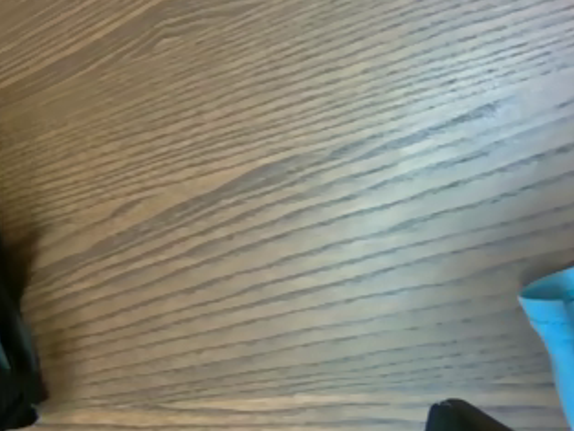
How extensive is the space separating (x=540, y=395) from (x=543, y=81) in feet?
0.44

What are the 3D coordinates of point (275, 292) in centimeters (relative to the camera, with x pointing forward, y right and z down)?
(31.0, -0.7, 4.0)

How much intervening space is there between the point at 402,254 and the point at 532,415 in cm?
8.7

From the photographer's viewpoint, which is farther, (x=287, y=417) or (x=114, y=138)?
(x=114, y=138)

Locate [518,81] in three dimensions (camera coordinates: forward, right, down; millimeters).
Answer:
(265, 96, -56)

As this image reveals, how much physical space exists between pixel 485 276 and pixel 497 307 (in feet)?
0.05

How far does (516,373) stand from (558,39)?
14.2 cm

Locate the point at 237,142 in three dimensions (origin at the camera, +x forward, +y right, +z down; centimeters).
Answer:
(31.1, -2.7, -3.8)

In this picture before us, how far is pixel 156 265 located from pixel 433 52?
18.1 cm

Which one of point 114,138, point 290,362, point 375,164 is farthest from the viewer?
point 114,138

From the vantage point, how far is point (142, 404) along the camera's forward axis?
0.34 metres

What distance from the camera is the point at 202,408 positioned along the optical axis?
1.085 feet

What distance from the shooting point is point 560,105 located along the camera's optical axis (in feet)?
0.86

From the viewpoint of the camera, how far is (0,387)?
0.32 metres

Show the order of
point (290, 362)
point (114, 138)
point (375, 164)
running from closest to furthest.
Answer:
1. point (375, 164)
2. point (290, 362)
3. point (114, 138)

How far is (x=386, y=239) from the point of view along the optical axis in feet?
0.95

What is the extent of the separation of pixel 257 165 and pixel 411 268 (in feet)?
0.30

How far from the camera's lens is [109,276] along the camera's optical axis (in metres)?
0.35

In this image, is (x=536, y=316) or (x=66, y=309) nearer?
(x=536, y=316)

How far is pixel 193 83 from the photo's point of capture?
0.32 meters

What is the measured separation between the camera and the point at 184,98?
12.60 inches

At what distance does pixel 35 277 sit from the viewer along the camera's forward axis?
0.37 metres

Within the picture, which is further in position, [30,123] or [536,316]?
[30,123]
